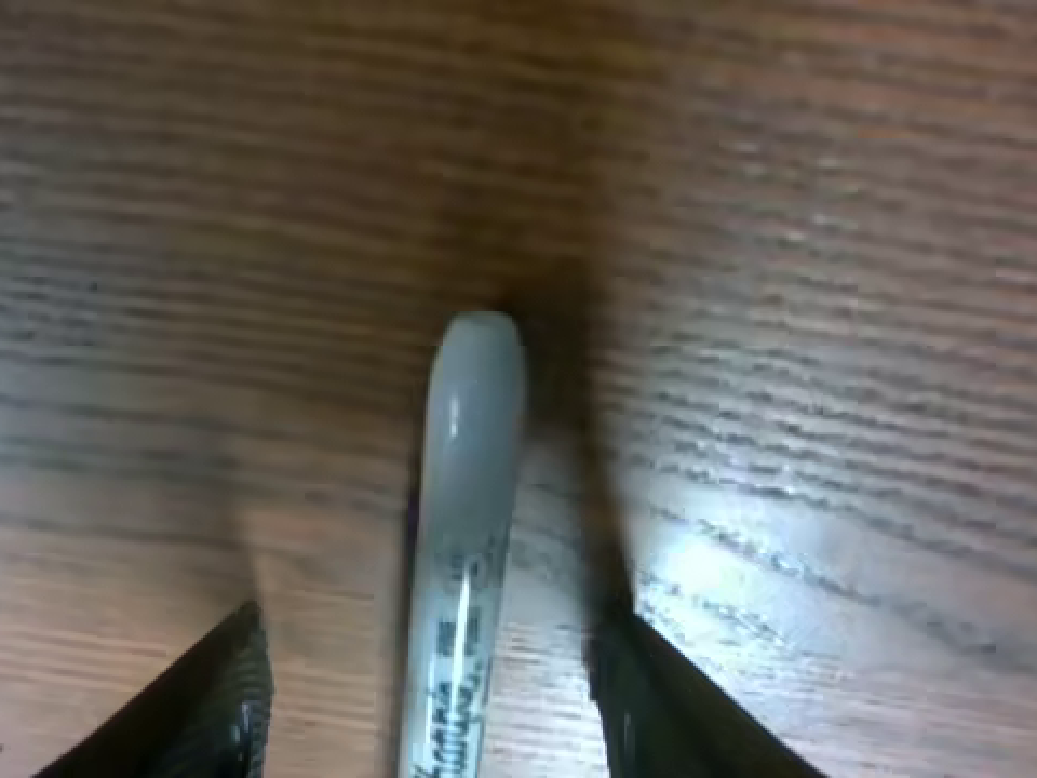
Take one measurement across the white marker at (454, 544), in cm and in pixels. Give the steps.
Real span ≈ 1.0 cm
Opposite edges: (417, 542), (506, 549)
Apparent span = √((506 − 417)² + (549 − 542)²) = 89 px
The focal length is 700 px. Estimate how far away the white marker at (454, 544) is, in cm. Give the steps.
Depth = focal length × real span ÷ apparent span = 700 × 1.0 ÷ 89 = 7.9 cm
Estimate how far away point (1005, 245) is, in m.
0.075
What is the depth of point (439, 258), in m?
0.079
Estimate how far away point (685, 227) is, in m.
0.076
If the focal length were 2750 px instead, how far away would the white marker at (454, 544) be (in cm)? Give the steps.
Depth = focal length × real span ÷ apparent span = 2750 × 1.0 ÷ 89 = 30.9 cm
